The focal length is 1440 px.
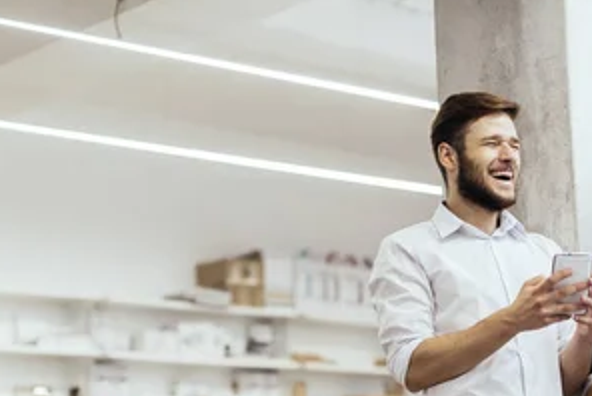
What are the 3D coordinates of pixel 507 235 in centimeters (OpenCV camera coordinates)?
(44, 8, 300)

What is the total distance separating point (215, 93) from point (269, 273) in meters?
1.23

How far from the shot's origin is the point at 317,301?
29.1ft

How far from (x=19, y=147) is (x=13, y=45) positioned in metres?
2.08

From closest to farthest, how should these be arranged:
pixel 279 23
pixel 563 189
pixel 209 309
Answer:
pixel 563 189 → pixel 279 23 → pixel 209 309

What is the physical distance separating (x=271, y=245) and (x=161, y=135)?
1025 millimetres

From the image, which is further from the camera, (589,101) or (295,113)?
(295,113)

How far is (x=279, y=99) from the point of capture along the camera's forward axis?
8.14 meters

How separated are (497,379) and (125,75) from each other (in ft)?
15.8

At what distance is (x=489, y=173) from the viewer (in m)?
2.89

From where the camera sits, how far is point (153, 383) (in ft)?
27.0

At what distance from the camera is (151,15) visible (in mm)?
5526

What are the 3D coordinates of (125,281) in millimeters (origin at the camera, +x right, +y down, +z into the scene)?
(-983, 477, 8266)

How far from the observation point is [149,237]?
8433 millimetres

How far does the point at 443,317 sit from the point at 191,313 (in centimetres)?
568

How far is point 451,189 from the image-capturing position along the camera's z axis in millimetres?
2961

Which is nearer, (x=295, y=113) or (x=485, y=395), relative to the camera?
(x=485, y=395)

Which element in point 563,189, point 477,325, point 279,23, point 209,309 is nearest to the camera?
point 477,325

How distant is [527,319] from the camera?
2604 millimetres

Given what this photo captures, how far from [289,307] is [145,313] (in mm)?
915

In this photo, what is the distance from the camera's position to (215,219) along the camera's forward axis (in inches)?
344

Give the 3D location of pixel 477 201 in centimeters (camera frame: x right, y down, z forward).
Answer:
(36, 1, 291)

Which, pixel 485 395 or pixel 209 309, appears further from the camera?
pixel 209 309
